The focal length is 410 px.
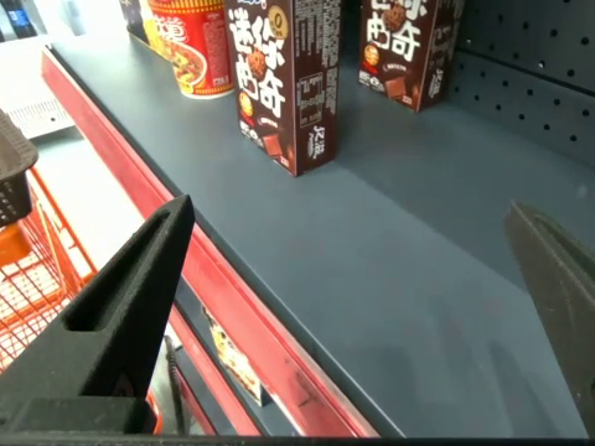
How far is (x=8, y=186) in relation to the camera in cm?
45.5

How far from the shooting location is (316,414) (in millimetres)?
226

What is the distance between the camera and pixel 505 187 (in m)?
0.321

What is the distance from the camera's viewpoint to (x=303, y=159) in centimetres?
33.6

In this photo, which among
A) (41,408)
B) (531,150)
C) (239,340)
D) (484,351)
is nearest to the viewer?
(41,408)

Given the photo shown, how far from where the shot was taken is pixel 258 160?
365 millimetres

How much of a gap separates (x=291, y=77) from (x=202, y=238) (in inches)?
5.11

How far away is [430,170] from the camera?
13.48 inches

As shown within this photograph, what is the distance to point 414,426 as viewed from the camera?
0.662 feet

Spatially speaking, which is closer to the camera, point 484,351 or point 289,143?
point 484,351

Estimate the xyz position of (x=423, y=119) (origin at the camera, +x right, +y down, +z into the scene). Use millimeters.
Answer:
(127, -104, 402)

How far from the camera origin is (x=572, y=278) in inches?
3.38

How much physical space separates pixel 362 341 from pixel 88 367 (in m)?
0.187

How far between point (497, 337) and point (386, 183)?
14.8 cm

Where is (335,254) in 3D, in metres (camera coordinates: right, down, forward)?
(0.027, 0.022, 0.284)

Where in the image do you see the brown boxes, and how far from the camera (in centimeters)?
(288, 74), 28.6 centimeters

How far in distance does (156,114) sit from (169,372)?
0.879 meters

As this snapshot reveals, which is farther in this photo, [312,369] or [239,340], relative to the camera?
[239,340]

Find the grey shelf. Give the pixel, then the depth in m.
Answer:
(425, 285), 0.260 m
